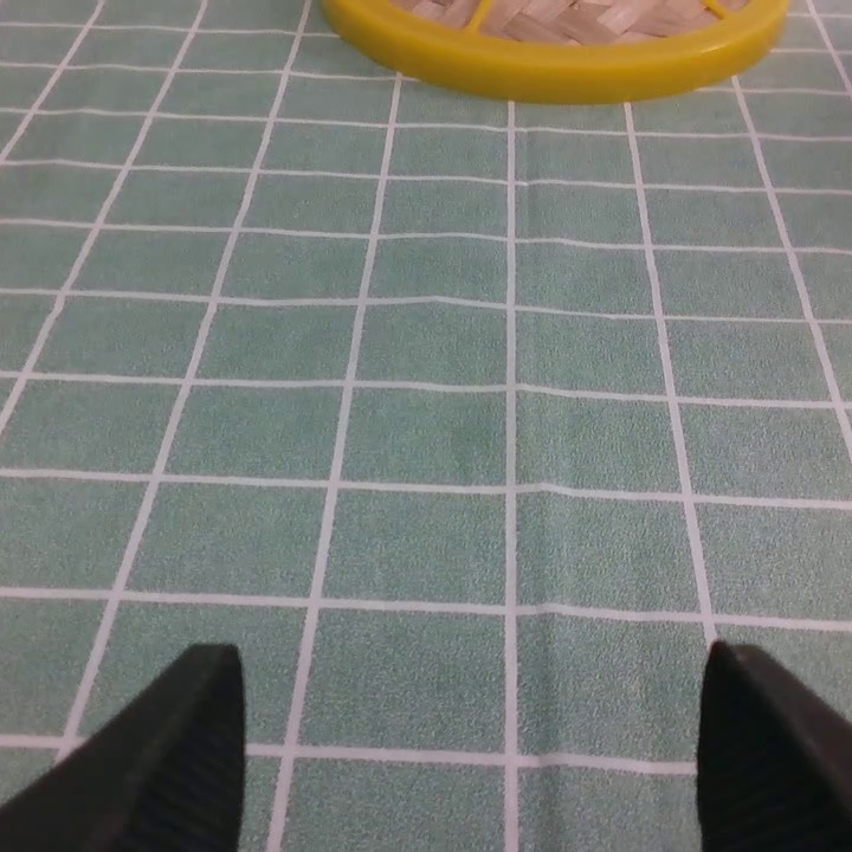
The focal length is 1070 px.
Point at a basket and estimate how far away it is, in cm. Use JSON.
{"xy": [539, 51], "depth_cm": 45.0}
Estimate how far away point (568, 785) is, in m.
0.24
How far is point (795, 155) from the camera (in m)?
0.43
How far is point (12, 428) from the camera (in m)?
0.31
